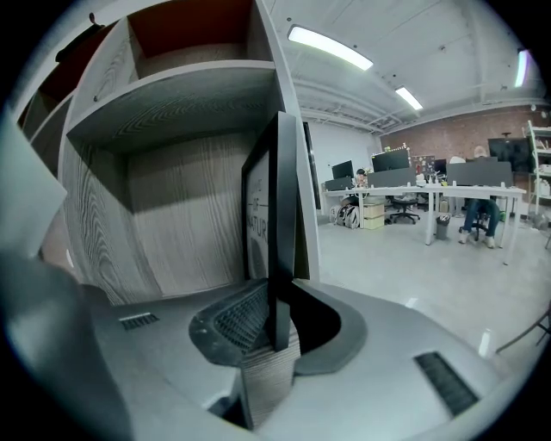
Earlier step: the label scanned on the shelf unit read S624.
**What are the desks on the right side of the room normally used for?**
They are normally used for working at, often with a computer.

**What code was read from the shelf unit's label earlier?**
S624

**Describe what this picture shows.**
A gripper holds a black-framed upright object in front of a grey wood-grain shelf, with desks, monitors and seated people in an office behind.

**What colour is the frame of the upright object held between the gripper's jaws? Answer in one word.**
Black

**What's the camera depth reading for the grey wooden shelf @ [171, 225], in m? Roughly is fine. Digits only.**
0.2

